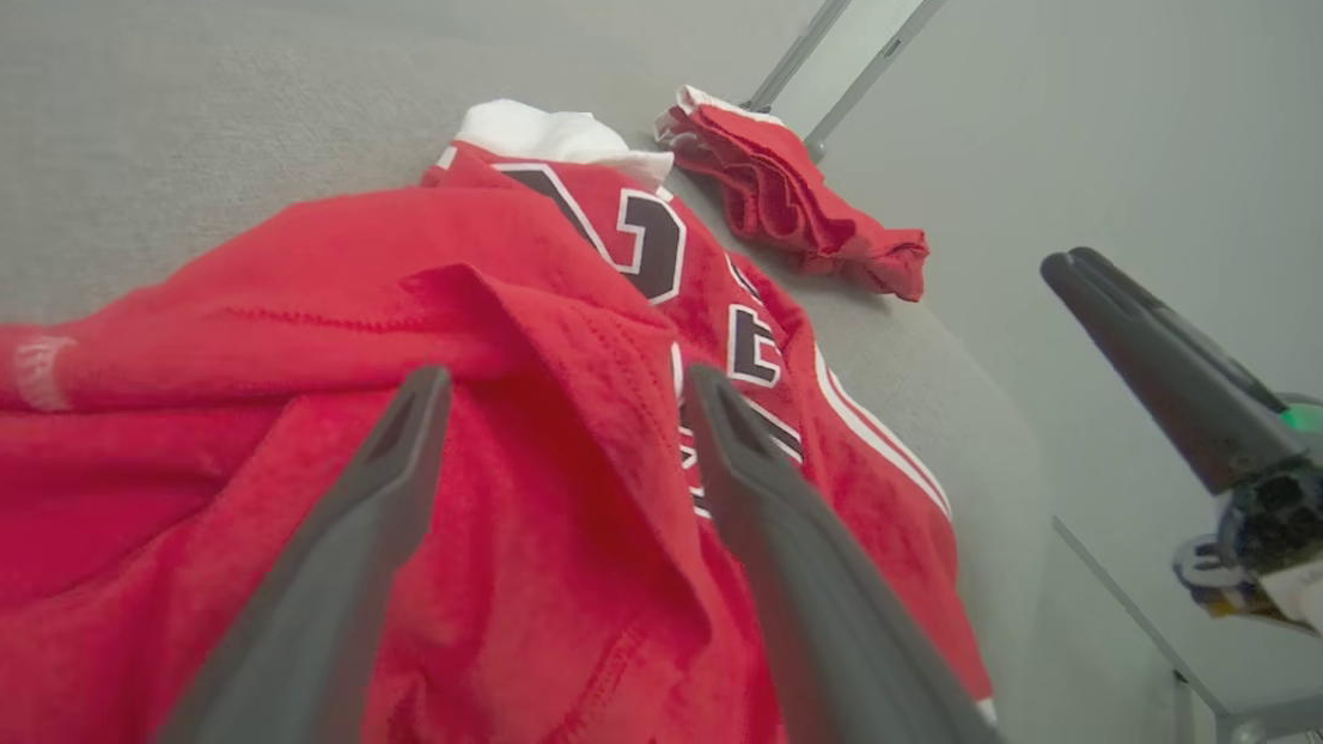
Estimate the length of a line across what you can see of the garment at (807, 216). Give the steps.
Physical span ~ 20.7 cm
Edges: (670, 109), (915, 300)
Span in the image = sqrt((915 - 670)**2 + (300 - 109)**2) = 311 px
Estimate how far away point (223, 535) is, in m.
0.098
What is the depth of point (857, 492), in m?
0.203
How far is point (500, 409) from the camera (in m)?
0.128
